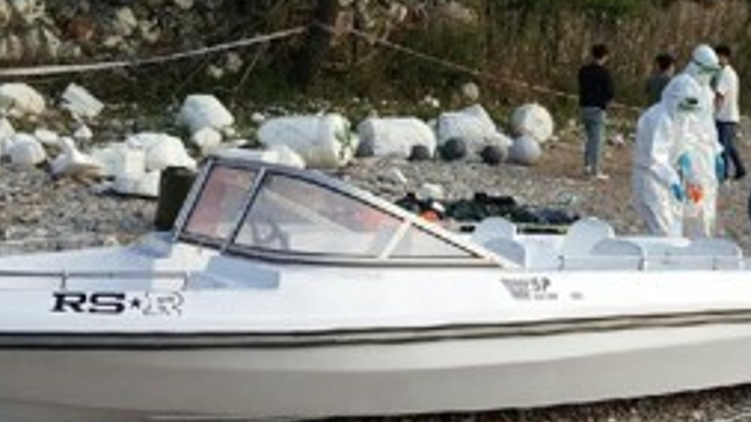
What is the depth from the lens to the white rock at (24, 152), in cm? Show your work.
Edges: (2, 152), (47, 152)
Physical size parallel to the image plane ≈ 39.3 cm
Size in pixels = 47 − 2 = 45 px
Focal length ≈ 1320 px
Depth = focal length × physical size ÷ size in pixels = 1320 × 39.3 ÷ 45 = 1152.8 cm
